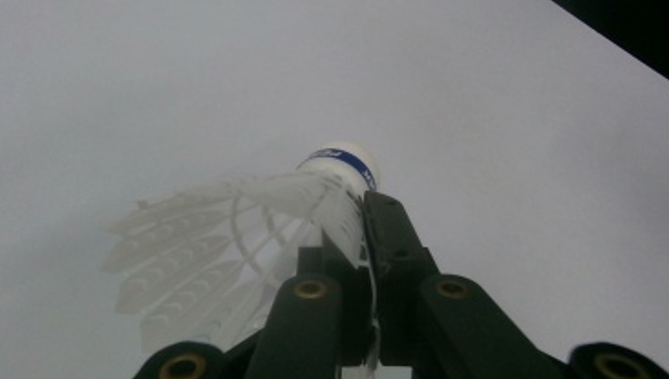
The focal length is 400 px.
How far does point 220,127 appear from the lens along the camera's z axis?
181 mm

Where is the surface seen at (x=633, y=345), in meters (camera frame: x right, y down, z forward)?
(0.140, 0.073, 0.188)

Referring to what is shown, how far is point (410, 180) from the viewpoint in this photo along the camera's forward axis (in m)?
0.200

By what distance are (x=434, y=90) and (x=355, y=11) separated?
7.8 centimetres

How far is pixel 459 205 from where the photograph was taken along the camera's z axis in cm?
20.1

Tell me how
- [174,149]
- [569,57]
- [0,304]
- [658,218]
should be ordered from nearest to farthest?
[0,304], [174,149], [658,218], [569,57]

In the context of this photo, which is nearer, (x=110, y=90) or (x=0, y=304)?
(x=0, y=304)

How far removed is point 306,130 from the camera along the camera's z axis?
0.196 meters

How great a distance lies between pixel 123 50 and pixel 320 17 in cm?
12.1

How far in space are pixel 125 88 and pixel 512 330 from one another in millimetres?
180

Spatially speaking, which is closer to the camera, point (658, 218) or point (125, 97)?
point (125, 97)

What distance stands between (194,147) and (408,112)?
12.1cm

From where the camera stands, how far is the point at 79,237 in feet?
0.444

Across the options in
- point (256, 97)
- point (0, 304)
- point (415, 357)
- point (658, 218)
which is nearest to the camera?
point (415, 357)

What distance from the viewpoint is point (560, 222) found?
0.716 feet

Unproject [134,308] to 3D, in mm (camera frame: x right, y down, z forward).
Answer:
(-61, 36, 118)

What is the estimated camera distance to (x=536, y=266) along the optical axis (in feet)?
0.641

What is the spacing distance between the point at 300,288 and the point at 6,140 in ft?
0.470

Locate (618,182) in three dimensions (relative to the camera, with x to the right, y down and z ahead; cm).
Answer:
(18.0, -0.4, 25.7)

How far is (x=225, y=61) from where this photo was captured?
205mm

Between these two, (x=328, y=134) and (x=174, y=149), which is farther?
(x=328, y=134)

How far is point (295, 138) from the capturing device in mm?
191
